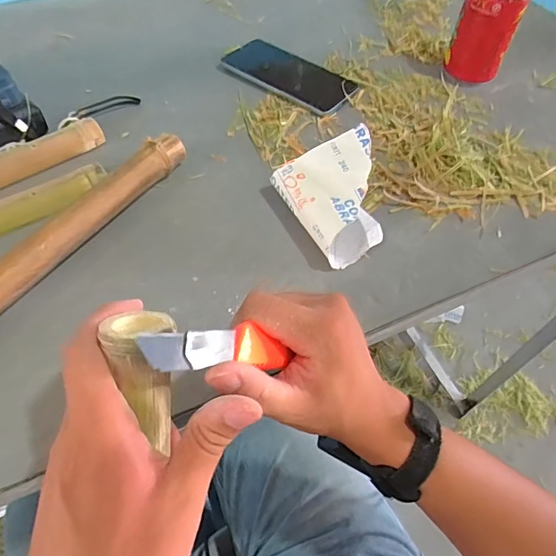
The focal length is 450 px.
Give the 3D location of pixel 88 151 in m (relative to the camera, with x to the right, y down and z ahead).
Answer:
(-0.192, -0.129, 0.460)

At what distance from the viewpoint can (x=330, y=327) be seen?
0.258 meters

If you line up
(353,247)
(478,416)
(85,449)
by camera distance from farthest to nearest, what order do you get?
(478,416) → (353,247) → (85,449)

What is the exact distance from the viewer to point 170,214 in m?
0.416

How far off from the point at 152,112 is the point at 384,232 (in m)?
0.291

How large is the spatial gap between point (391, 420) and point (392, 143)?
0.994 ft

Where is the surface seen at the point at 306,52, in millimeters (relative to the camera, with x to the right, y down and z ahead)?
(37, -293, 589)

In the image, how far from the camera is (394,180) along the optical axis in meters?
0.447

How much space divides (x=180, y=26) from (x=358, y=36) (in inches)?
9.48

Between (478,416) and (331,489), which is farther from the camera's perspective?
(478,416)

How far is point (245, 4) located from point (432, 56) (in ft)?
0.897

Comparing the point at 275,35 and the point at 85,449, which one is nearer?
the point at 85,449

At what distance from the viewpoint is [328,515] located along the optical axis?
492 mm

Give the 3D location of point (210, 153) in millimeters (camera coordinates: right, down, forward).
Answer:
(-70, -128, 467)

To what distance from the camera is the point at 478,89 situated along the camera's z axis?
1.832ft

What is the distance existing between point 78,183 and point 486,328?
49.49 inches

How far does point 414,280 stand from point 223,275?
15.9 cm

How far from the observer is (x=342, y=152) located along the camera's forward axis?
400mm

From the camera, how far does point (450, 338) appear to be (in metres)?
1.320

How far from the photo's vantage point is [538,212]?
429mm

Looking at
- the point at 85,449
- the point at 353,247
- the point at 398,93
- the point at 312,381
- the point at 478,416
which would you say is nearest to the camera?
the point at 85,449

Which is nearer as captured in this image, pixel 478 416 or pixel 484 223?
pixel 484 223

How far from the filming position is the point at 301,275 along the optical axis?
1.244 ft
